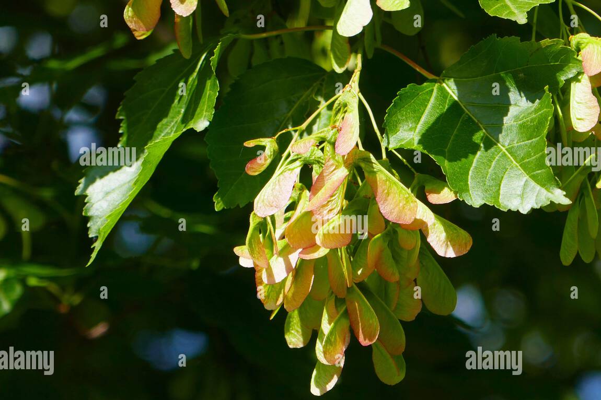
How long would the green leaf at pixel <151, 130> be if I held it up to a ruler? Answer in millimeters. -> That's around 81 mm.
